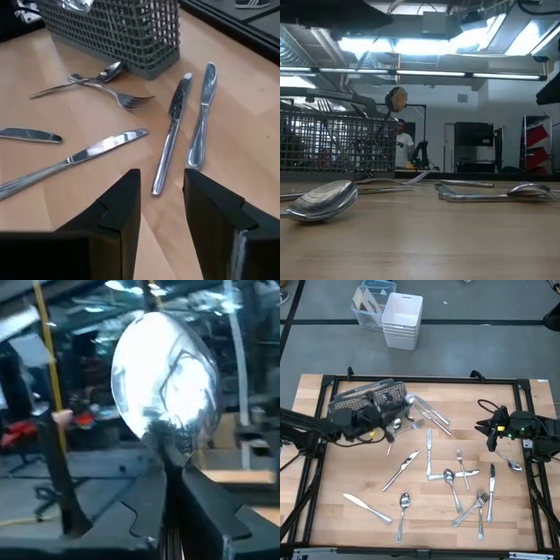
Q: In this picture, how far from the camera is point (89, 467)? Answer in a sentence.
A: Seen from the camera, point (89, 467) lies at a depth of 3.81 meters.
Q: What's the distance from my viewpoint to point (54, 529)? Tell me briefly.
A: From the lens, point (54, 529) is about 2.54 meters away.
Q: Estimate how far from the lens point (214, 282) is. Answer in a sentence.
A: From where the picture was taken, point (214, 282) is about 3.46 meters away.
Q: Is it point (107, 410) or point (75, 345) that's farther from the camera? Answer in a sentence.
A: From the camera's viewpoint, the farther of point (107, 410) and point (75, 345) is point (75, 345).
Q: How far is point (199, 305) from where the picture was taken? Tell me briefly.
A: The image puts point (199, 305) at a depth of 3.56 meters.
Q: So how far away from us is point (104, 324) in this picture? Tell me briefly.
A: Along the camera's viewing axis, point (104, 324) is 3.89 meters out.
